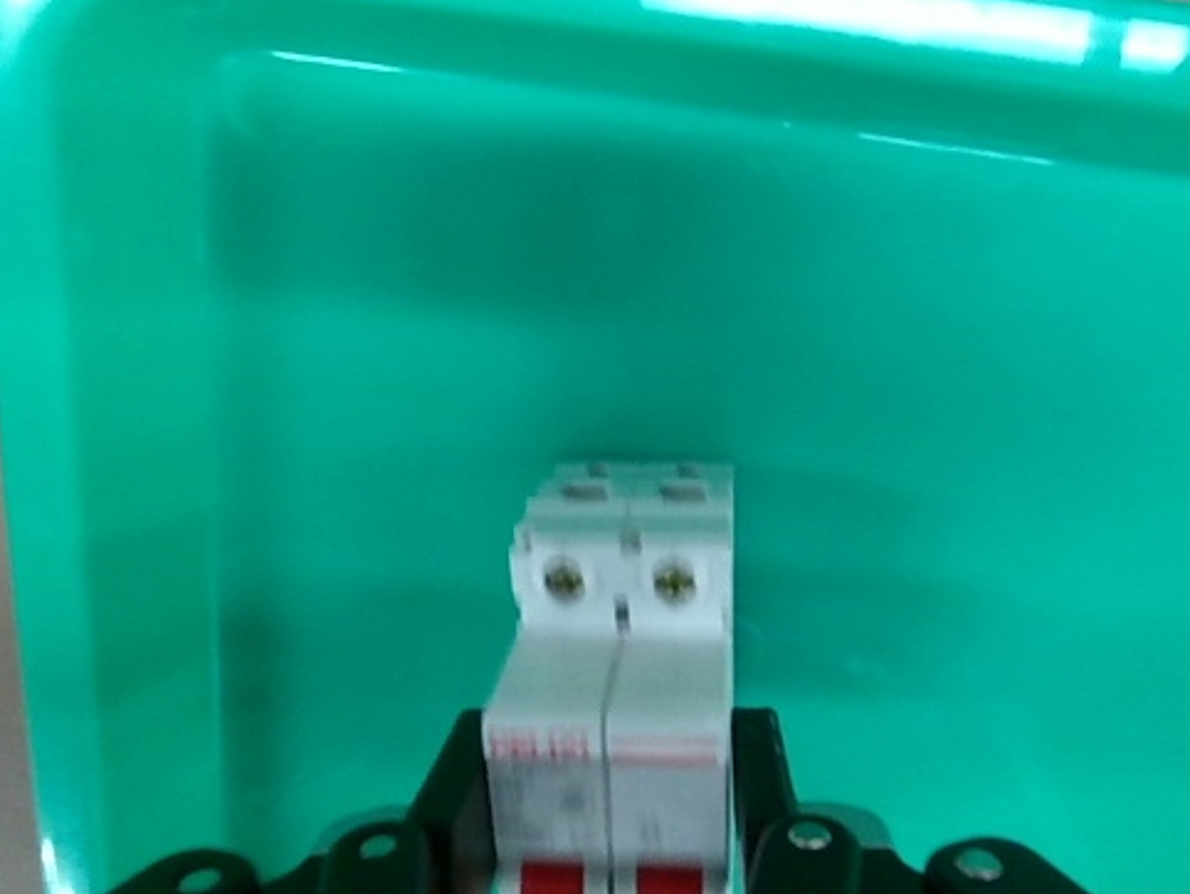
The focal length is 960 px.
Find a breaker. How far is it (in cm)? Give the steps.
Location: (606, 722)
Edges: (485, 728), (729, 728)
Size in pixels = 729 − 485 = 244 px
Real size ≈ 3.5 cm
Distance from the camera = focal length × real size / size in pixels = 960 × 3.5 / 244 = 13.8 cm
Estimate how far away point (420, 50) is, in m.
0.165
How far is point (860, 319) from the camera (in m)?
0.179
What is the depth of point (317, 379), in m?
0.190
